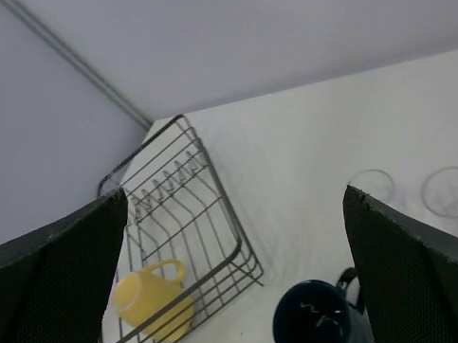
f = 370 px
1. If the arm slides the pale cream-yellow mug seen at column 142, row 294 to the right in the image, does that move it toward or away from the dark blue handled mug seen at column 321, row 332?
toward
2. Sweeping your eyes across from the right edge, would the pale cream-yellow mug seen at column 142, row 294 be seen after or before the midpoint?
after
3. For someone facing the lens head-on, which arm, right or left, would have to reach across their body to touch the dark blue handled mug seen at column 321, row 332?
right
